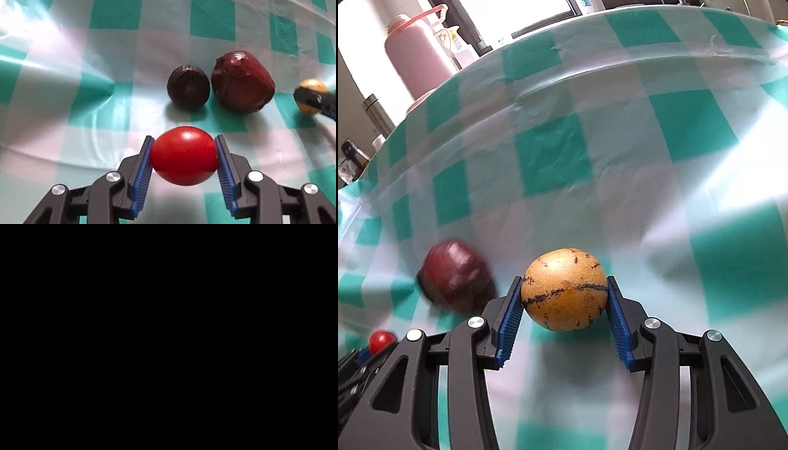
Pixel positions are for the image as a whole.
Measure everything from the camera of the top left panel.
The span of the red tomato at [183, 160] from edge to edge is 3.7 cm.
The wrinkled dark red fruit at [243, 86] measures 6.5 cm across.
